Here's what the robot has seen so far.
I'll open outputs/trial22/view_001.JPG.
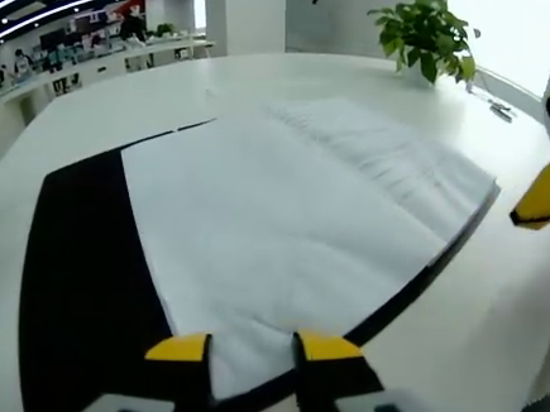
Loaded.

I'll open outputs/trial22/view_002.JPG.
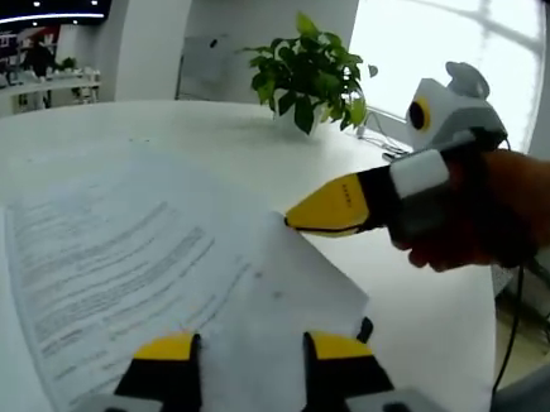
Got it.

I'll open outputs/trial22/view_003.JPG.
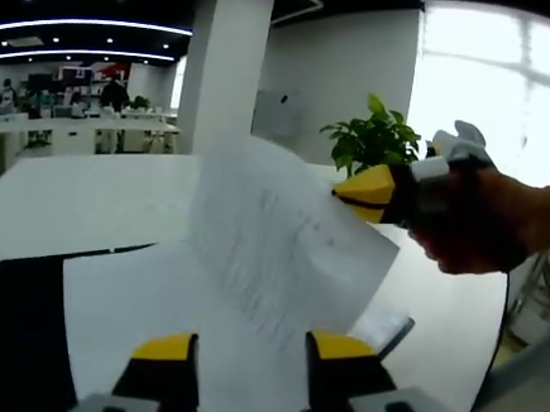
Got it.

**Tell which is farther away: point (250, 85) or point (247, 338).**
Point (250, 85).

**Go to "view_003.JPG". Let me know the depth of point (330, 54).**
293.2 cm.

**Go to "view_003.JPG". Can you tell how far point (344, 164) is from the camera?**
96.0 cm.

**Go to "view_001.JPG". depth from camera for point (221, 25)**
230.2 cm.

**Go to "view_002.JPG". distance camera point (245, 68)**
273.8 cm.

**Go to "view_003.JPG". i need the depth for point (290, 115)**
332.7 cm.

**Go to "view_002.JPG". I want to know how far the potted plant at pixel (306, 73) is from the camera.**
67.0 cm.

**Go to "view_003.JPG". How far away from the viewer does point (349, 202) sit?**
20.4 cm.

